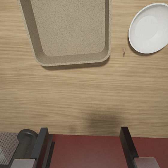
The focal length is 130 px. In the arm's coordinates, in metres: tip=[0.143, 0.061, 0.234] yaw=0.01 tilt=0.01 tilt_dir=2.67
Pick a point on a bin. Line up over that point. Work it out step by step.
Bin: pixel (67, 30)
Where the gripper would land: (84, 62)
Error right in the picture ≈ -0.046 m
Error up in the picture ≈ 0.071 m
Picture right, in the arm's axes = (cos(yaw), sin(yaw)) = (cos(0.01), sin(0.01)) = (1.000, 0.010)
Picture up, in the arm's axes = (-sin(yaw), cos(yaw)) = (-0.010, 1.000)
Move = error right × picture right + error up × picture up = -0.046 × (1.000, 0.010) + 0.071 × (-0.010, 1.000) = (-0.047, 0.071) m
Goal = tip + move = (0.143, 0.061) + (-0.047, 0.071) = (0.096, 0.132) m
Length of the move = √((-0.047)² + 0.071²) = 0.085 m
Lined up before moving (within 0.02 m)? 0.085 ≥ 0.02, so no
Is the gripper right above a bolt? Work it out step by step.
Bolt: pixel (124, 52)
Where the gripper would land: (84, 62)
Error right in the picture ≈ 0.123 m
Error up in the picture ≈ 0.008 m
Picture right, in the arm's axes = (cos(yaw), sin(yaw)) = (cos(0.01), sin(0.01)) = (1.000, 0.010)
Picture up, in the arm's axes = (-sin(yaw), cos(yaw)) = (-0.010, 1.000)
Move = error right × picture right + error up × picture up = 0.123 × (1.000, 0.010) + 0.008 × (-0.010, 1.000) = (0.123, 0.009) m
Goal = tip + move = (0.143, 0.061) + (0.123, 0.009) = (0.266, 0.070) m
Length of the move = √(0.123² + 0.009²) = 0.123 m
Lined up (within 0.02 m)? 0.123 ≥ 0.02, so no
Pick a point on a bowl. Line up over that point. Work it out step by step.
Bowl: pixel (149, 28)
Where the gripper would land: (84, 62)
Error right in the picture ≈ 0.186 m
Error up in the picture ≈ 0.075 m
Picture right, in the arm's axes = (cos(yaw), sin(yaw)) = (cos(0.01), sin(0.01)) = (1.000, 0.010)
Picture up, in the arm's axes = (-sin(yaw), cos(yaw)) = (-0.010, 1.000)
Move = error right × picture right + error up × picture up = 0.186 × (1.000, 0.010) + 0.075 × (-0.010, 1.000) = (0.185, 0.077) m
Goal = tip + move = (0.143, 0.061) + (0.185, 0.077) = (0.328, 0.138) m
Length of the move = √(0.185² + 0.077²) = 0.200 m
Lined up before moving (within 0.02 m)? 0.200 ≥ 0.02, so no
